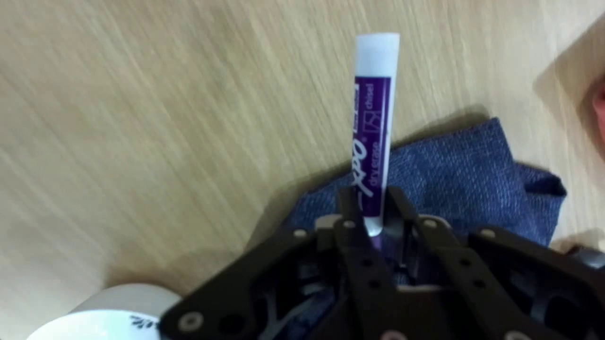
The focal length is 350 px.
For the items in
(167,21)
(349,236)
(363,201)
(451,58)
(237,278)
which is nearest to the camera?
(237,278)

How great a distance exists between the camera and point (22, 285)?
305 millimetres

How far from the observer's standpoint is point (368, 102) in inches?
5.37

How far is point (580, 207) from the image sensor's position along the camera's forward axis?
0.298m

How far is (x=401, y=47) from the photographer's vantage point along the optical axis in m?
0.231

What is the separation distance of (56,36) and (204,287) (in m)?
0.211

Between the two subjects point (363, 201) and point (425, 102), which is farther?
point (425, 102)

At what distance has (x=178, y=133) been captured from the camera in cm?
24.9

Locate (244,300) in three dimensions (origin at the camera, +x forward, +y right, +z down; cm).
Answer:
(8.9, -1.6, 3.3)

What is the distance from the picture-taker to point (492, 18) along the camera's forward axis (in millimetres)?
226

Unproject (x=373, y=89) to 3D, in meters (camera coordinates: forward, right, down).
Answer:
(0.134, 0.026, -0.031)

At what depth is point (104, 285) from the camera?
308 mm

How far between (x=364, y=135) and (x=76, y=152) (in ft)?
0.717

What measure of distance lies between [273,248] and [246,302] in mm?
24

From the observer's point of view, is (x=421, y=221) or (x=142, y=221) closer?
(x=421, y=221)

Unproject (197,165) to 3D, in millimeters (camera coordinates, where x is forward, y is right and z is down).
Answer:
(260, -81, -5)

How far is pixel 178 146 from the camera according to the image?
0.830 ft

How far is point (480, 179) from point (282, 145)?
152 millimetres

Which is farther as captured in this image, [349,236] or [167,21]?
[167,21]

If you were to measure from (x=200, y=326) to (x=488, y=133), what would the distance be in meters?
0.243

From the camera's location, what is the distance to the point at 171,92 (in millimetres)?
235

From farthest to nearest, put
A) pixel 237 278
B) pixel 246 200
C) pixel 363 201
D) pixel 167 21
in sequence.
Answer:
pixel 246 200 → pixel 167 21 → pixel 363 201 → pixel 237 278

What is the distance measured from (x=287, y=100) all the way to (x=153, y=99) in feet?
0.299
